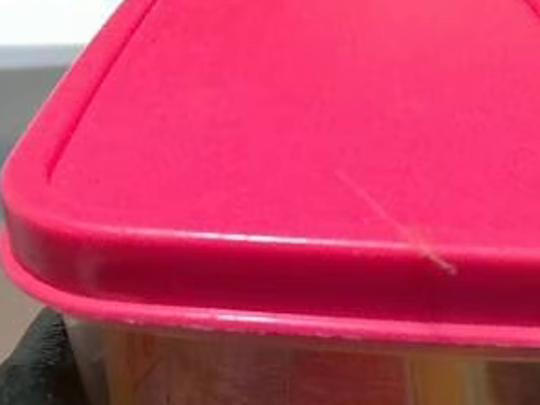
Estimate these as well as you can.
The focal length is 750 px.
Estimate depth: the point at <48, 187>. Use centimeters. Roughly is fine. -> 6cm
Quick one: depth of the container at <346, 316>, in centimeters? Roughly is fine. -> 6cm
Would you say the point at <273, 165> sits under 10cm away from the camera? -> yes
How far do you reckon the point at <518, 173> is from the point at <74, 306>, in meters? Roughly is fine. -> 0.04m
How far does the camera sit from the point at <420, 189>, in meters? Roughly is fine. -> 0.06m
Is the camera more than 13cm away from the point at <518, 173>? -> no
